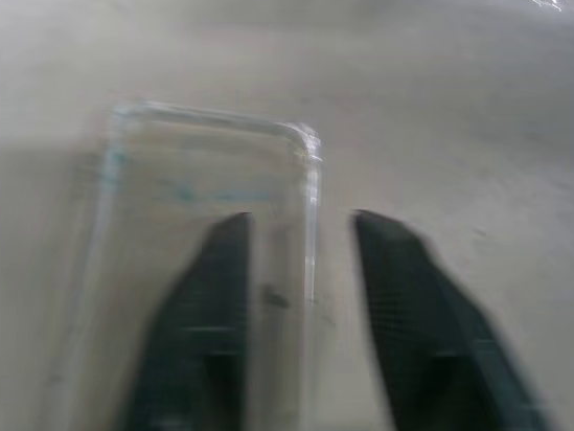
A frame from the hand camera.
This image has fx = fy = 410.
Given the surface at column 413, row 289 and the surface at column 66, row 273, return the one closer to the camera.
surface at column 413, row 289
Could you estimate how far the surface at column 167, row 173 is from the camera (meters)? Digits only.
0.111
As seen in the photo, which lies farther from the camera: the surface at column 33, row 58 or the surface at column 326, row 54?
surface at column 326, row 54
